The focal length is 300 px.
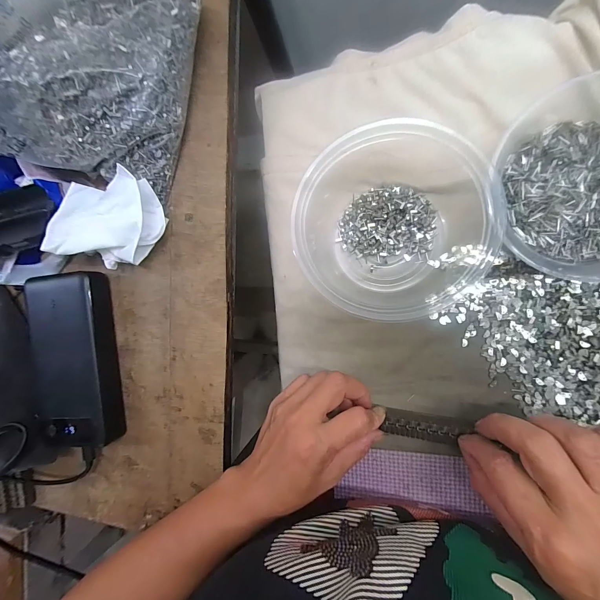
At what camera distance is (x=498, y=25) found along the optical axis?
0.783 feet

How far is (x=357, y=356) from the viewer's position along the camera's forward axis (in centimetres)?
26.0

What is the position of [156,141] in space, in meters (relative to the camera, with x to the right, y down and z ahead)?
(-0.115, -0.127, 0.240)

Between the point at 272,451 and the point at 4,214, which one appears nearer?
the point at 272,451

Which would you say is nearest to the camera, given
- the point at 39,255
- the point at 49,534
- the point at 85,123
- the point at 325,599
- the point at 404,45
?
the point at 325,599

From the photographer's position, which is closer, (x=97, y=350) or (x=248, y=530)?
(x=248, y=530)

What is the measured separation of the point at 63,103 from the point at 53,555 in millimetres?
578

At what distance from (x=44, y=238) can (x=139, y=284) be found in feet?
0.246

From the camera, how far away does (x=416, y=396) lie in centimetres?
25.2

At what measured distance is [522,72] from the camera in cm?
23.2

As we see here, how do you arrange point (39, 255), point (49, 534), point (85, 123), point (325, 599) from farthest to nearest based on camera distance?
point (49, 534) → point (39, 255) → point (85, 123) → point (325, 599)

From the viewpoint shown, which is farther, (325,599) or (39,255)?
(39,255)

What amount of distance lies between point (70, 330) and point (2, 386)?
3.21 inches

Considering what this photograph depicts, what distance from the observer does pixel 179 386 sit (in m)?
0.270

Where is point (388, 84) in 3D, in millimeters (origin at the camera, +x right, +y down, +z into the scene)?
(76, -186, 259)

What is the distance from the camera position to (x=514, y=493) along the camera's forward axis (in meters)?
0.171

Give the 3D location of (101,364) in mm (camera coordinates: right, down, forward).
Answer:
(-174, 57, 264)

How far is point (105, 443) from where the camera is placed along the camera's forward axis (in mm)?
270

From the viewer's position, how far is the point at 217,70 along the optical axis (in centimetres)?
25.2

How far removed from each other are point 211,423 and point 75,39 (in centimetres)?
30.4

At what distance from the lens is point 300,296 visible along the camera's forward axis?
0.268 meters

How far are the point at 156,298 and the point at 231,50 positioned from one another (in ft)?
0.734

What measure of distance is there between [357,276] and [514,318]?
12.3 centimetres
